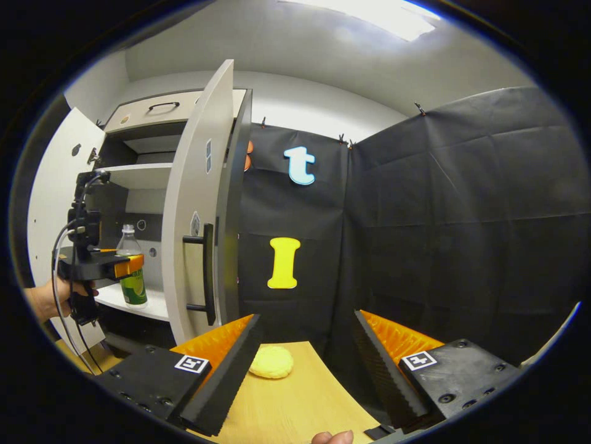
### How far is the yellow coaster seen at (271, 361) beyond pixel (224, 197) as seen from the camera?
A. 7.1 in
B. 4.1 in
B

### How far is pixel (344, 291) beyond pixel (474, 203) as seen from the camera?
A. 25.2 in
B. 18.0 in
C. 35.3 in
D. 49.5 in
A

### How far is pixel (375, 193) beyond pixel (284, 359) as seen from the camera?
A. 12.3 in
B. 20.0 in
B

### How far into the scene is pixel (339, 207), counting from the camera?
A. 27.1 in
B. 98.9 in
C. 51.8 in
C

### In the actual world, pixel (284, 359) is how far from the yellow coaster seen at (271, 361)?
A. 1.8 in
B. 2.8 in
A

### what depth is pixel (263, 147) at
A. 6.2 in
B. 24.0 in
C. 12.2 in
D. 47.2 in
D

